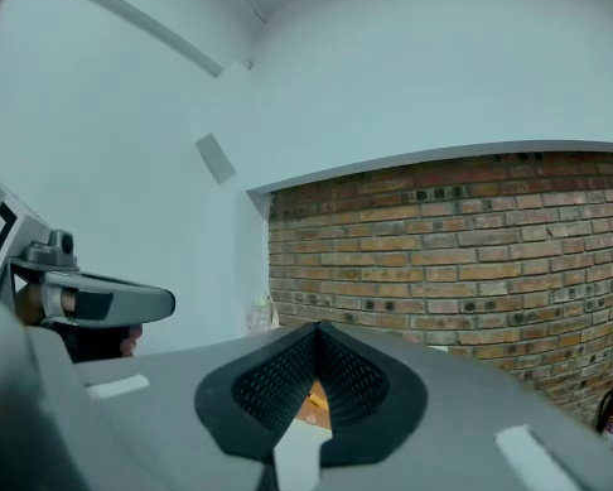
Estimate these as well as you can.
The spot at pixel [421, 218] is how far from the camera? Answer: 62.2 cm
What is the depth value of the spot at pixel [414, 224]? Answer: 63.7 cm
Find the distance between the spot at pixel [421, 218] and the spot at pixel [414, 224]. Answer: 3.4 cm
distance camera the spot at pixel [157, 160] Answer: 65.1 cm
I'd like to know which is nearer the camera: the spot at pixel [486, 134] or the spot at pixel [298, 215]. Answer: the spot at pixel [486, 134]
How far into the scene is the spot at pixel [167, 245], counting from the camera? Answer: 70.1 cm
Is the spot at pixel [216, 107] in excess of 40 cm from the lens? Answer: yes
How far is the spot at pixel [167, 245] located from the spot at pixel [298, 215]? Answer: 59.4 cm
